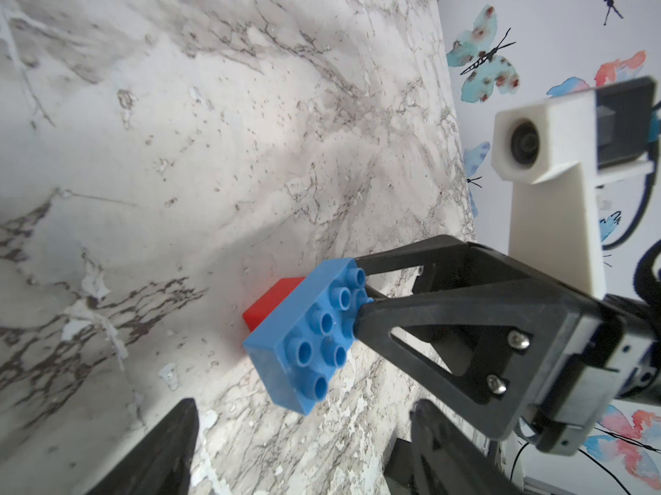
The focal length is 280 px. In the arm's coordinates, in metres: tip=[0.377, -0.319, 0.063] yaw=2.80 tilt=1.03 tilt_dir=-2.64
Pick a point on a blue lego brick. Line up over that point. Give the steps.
Blue lego brick: pixel (307, 334)
Where the gripper would land: (278, 402)
Gap right in the image ≈ 0.006 m
Gap up in the image ≈ 0.022 m
Image right, in the arm's axes = (cos(yaw), sin(yaw)) = (cos(2.80), sin(2.80)) = (-0.942, 0.335)
Image up, in the arm's axes = (-sin(yaw), cos(yaw)) = (-0.335, -0.942)
Move = gap right × image right + gap up × image up = 0.006 × (-0.942, 0.335) + 0.022 × (-0.335, -0.942) = (-0.013, -0.019) m
New position = tip + move = (0.377, -0.319) + (-0.013, -0.019) = (0.364, -0.338) m
Length of the move = √((-0.013)² + (-0.019)²) = 0.023 m
Already lined up (within 0.02 m)? 0.023 ≥ 0.02, so no
